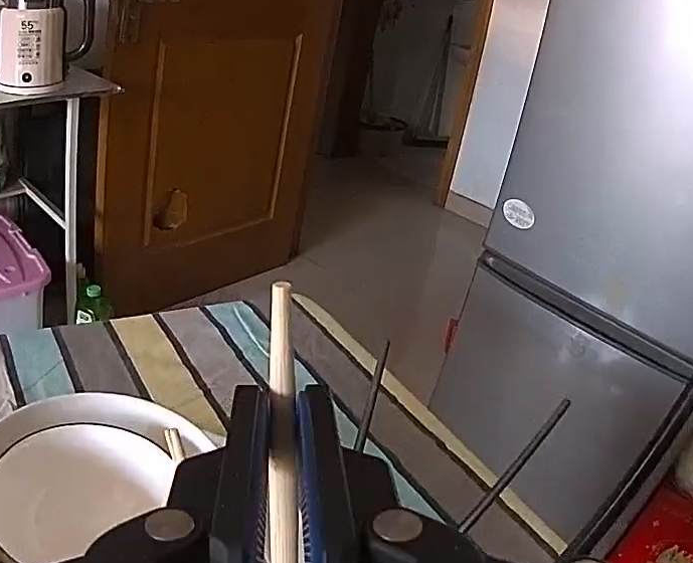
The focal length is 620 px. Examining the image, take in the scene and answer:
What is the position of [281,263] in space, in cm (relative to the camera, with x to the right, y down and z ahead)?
(-23.2, -6.2, 219.7)

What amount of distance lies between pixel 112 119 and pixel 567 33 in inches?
41.39

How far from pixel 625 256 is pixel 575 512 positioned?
0.50 meters

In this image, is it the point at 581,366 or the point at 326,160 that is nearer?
the point at 581,366

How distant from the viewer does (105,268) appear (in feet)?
5.21

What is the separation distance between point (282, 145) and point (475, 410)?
1.11 m

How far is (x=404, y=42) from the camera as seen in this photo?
11.898 ft

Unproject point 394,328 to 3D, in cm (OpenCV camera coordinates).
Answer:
(16.0, 15.5, 203.8)

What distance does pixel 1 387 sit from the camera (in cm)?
44.4

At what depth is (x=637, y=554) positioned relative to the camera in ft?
3.71

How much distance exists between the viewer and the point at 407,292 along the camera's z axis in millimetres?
2272

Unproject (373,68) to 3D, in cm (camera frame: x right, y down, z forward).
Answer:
(17.5, -125.3, 351.7)

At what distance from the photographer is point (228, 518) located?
0.08m

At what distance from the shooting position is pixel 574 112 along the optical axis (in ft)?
2.96

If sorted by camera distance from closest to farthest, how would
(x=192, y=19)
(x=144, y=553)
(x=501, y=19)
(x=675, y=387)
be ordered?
(x=144, y=553) < (x=675, y=387) < (x=192, y=19) < (x=501, y=19)

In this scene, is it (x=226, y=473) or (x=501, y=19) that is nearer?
(x=226, y=473)

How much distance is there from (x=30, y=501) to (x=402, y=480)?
27.9cm

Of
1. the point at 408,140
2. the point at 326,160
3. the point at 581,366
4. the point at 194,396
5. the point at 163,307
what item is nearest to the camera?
the point at 194,396

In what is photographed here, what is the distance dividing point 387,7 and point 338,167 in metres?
1.05

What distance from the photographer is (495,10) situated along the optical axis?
2635 mm

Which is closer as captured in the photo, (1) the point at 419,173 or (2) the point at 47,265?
(2) the point at 47,265

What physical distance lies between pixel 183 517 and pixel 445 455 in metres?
0.45

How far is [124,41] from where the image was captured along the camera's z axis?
1301 millimetres
